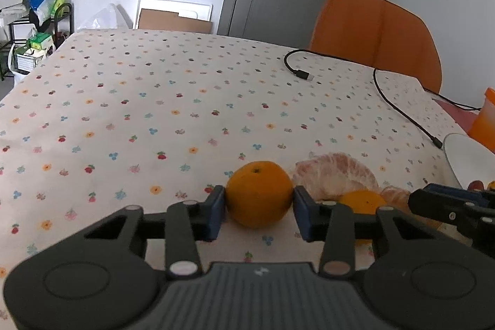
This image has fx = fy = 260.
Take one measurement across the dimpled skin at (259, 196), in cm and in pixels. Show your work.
Actual span ≈ 3.9 cm
Edges: (257, 161), (262, 228)
Apparent span = √((262 − 257)² + (228 − 161)²) = 67 px
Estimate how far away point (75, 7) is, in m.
1.209
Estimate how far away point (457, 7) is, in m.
0.811
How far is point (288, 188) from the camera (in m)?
0.144
